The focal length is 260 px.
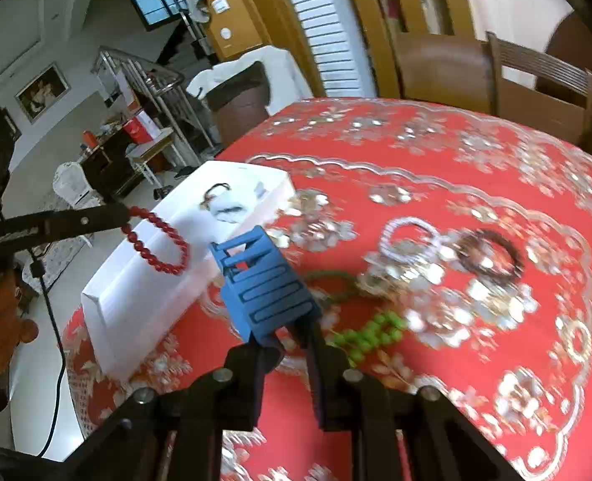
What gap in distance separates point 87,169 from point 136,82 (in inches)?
49.10

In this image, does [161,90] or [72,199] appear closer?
[161,90]

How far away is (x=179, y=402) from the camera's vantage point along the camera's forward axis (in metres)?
0.060

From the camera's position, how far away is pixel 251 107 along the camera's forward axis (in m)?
0.992

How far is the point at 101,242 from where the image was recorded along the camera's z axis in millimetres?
2297

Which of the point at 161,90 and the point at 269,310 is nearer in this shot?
the point at 269,310

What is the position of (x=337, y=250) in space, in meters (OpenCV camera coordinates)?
(0.043, 0.010, 0.260)

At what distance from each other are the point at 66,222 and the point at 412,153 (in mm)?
403

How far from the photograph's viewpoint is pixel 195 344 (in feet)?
0.765

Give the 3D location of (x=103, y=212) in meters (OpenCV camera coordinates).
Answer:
(-0.136, -0.023, 0.145)

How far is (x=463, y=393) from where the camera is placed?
13.3cm

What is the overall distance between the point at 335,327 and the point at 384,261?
0.257 ft

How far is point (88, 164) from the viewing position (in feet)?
7.654

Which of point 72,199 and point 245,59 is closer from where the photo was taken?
point 245,59

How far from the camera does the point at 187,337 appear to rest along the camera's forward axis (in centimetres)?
24.1

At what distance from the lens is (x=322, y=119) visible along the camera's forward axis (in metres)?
0.499

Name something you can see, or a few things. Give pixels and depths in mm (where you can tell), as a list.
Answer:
- white bead bracelet (409, 240)
- blue block (265, 284): 107 mm
- bright green bead bracelet (371, 334)
- dark bead bracelet (490, 253)
- dull green bracelet (332, 286)

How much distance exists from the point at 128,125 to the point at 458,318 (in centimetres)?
320.5
